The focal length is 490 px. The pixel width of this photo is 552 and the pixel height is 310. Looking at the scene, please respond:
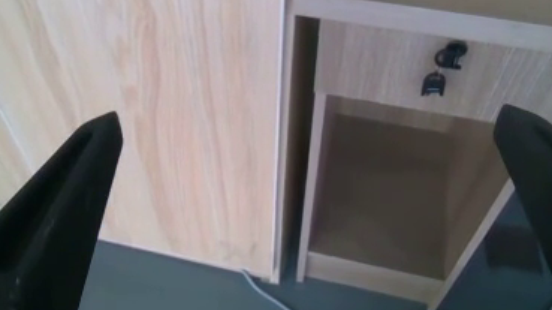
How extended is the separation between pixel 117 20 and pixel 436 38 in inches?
13.88

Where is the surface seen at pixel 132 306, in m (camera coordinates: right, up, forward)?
(-0.289, -0.304, 0.982)

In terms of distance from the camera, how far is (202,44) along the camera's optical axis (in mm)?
563

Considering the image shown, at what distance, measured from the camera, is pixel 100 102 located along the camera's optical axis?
26.16 inches

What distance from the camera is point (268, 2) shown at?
20.08 inches

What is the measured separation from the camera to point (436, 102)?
0.583 m

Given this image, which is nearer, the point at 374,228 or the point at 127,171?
the point at 127,171

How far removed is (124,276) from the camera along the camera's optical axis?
101.9 cm

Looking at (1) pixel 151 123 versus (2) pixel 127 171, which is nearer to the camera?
(1) pixel 151 123

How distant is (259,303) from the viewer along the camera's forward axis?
1003 millimetres

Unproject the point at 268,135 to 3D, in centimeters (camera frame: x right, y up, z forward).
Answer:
(-1.1, 2.6, 66.2)

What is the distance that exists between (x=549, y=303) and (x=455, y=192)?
1.095 ft

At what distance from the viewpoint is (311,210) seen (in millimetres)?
827

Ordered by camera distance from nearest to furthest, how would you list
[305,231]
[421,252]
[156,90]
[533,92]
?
1. [533,92]
2. [156,90]
3. [305,231]
4. [421,252]

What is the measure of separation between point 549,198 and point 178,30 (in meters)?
0.500

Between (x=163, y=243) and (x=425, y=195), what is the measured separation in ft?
1.757

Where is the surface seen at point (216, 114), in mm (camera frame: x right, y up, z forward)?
(-80, 53, 647)

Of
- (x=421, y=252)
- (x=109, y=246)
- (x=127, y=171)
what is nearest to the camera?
(x=127, y=171)

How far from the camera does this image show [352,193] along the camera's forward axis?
102.6 centimetres

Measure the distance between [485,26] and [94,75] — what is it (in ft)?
1.521

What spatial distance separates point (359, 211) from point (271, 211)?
0.276m

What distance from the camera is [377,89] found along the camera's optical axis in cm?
58.5

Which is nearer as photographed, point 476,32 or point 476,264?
point 476,32
